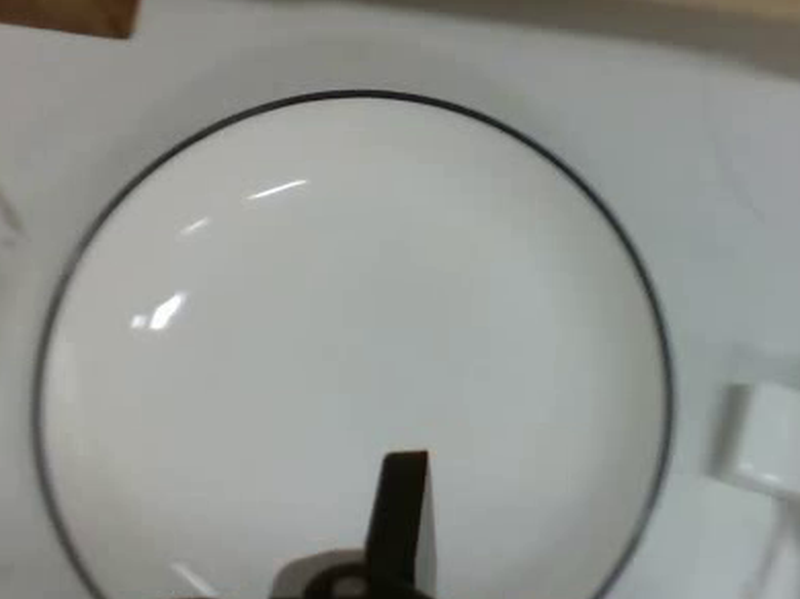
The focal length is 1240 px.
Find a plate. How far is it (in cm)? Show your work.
Position in the image: (345, 277)
Edges: (43, 346), (669, 370)
Span in the image = sqrt((669 - 43)^2 + (370 - 346)^2) = 626 px
Actual span: about 18.3 cm
Depth = focal length * actual span / span in the image = 1240 * 18.3 / 626 = 36.2 cm
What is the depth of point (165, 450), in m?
0.377
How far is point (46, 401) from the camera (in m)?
0.361
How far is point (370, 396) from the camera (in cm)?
38.9
